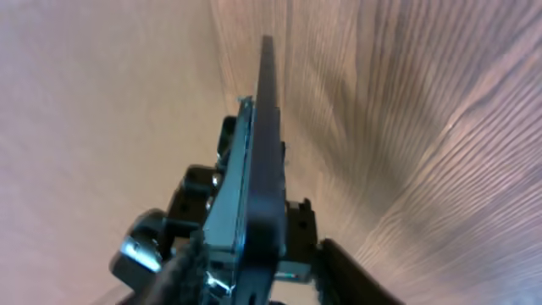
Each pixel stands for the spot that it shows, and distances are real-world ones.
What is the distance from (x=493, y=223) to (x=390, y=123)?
145 mm

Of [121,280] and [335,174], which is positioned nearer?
[121,280]

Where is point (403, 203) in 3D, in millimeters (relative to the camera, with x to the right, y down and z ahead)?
(179, 69, 362)

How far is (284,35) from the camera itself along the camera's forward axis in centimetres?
35.0

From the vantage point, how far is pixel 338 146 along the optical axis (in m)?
0.396

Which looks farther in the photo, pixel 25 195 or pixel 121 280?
pixel 25 195

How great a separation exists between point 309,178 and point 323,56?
24.4cm

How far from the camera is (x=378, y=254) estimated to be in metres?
0.475

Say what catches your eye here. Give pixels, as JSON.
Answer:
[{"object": "phone", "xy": [264, 127]}]

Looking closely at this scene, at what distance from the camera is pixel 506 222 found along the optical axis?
27.1 centimetres

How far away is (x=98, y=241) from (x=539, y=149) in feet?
2.214

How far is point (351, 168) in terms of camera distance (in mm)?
402

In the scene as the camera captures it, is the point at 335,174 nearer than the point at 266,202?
No

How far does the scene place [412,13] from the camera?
8.99 inches

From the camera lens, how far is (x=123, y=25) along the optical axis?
36.2cm

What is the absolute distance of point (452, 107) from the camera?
247 mm

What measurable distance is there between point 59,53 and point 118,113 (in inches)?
4.58

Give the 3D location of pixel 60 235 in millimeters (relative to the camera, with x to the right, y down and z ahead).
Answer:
(-365, 148, 477)
